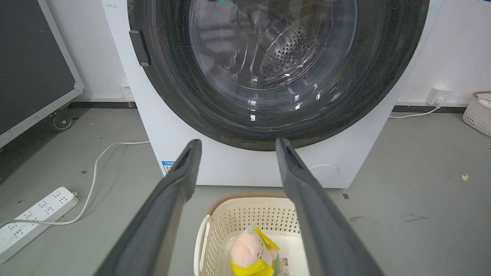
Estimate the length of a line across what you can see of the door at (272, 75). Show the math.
Actual span ~ 47.4 cm
Edge pixels: (147, 75), (401, 75)
Span in the image = 401 - 147 = 254 px
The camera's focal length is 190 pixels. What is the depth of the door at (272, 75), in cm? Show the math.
Distance = focal length * actual span / span in the image = 190 * 47.4 / 254 = 35.5 cm
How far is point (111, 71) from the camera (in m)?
0.966
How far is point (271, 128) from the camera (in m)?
0.421
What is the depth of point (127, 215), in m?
0.574
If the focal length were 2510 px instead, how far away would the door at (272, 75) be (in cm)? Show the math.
Distance = focal length * actual span / span in the image = 2510 * 47.4 / 254 = 468.4 cm
